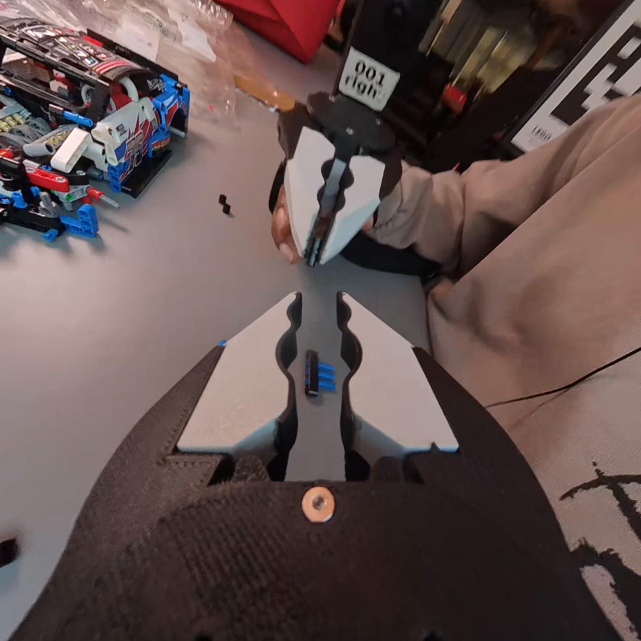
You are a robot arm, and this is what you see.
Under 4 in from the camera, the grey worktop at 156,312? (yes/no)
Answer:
no
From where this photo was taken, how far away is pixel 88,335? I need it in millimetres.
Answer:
about 163 mm
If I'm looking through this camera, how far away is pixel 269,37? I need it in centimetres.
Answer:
about 74.6 cm
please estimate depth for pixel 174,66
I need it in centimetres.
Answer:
about 37.0 cm
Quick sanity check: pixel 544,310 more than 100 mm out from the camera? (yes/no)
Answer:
yes
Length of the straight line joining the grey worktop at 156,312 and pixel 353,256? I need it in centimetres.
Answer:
about 22.0 cm
